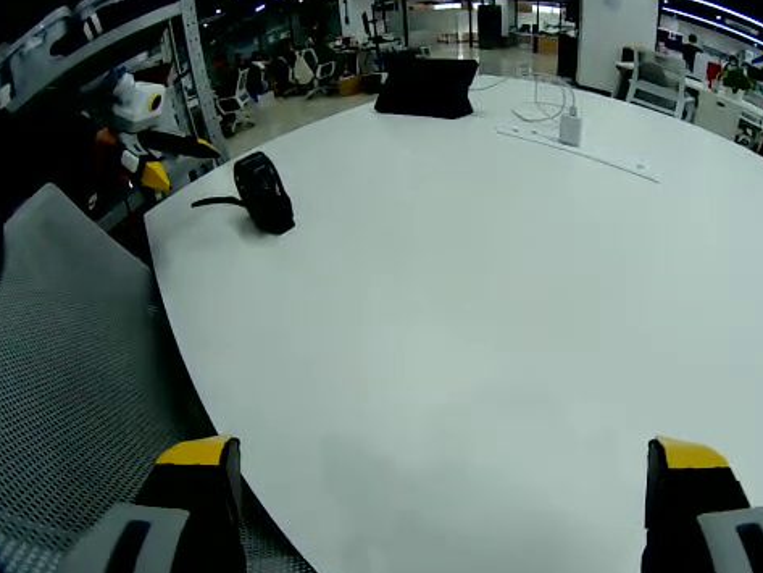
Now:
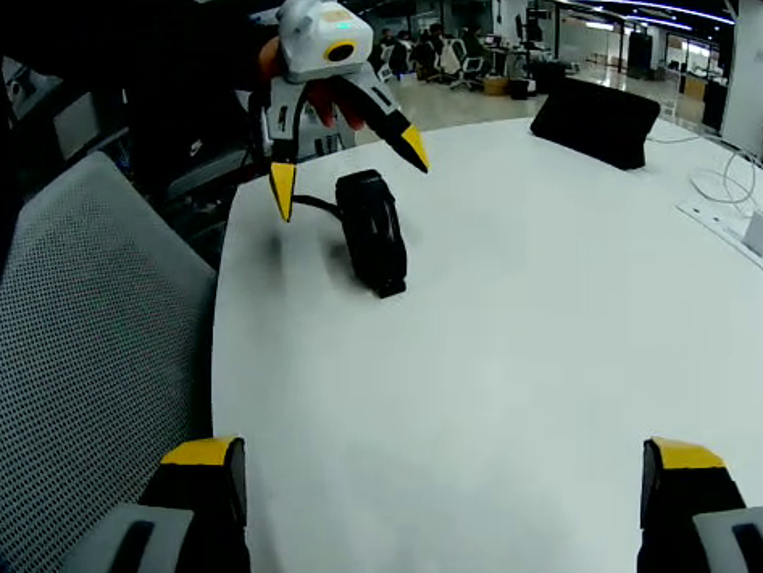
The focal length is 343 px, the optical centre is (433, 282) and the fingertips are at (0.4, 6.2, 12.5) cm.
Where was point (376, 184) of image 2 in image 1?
[262, 159]
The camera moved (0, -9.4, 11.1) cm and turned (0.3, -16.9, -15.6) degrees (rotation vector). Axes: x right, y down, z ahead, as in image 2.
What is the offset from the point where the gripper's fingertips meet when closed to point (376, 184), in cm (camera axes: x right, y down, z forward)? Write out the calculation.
In image 1: (262, 159)
Lens distortion: too large to triangulate
Depth by eye ~ 26.9 cm
Right of the camera ~ -4.7 cm
Down from the camera ~ -8.0 cm
Offset = (right, down, depth) - fingertips = (-4.7, -8.0, 26.9) - (0.4, 6.2, 12.5) = (-5.1, -14.2, 14.4) cm
Would the fingertips close on that exact spot? no
